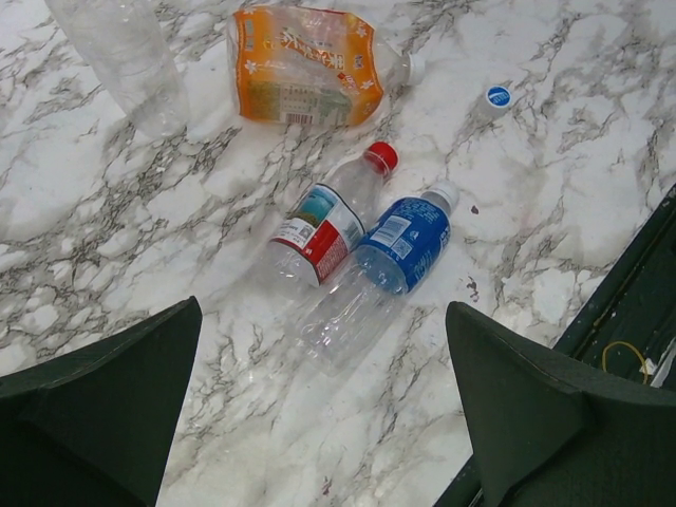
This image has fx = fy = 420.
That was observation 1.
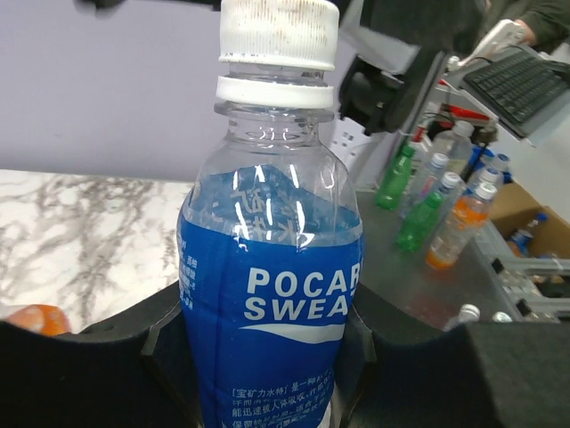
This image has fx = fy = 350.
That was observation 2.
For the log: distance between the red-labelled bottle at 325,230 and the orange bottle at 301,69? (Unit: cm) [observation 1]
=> 15.8 cm
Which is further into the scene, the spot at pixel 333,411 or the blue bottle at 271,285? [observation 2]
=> the spot at pixel 333,411
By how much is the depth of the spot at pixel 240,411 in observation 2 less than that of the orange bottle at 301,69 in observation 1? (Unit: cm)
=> 28.9 cm
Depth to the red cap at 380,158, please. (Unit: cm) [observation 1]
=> 39.9 cm
